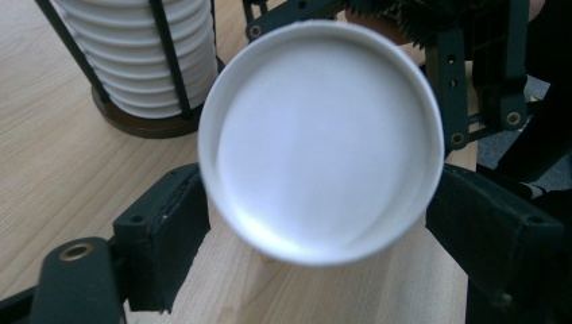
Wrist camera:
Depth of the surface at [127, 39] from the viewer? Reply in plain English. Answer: 16.1 centimeters or so.
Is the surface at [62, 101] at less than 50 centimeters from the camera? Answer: yes
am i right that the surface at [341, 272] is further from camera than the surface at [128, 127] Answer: no
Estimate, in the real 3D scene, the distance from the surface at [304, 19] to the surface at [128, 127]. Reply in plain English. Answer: Close to 15.4 centimeters.
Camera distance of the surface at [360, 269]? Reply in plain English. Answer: Looks like 18.4 centimeters.
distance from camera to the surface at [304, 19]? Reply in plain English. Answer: Depth: 12.3 centimeters.
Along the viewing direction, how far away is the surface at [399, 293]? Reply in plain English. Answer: Roughly 17.8 centimeters from the viewpoint.
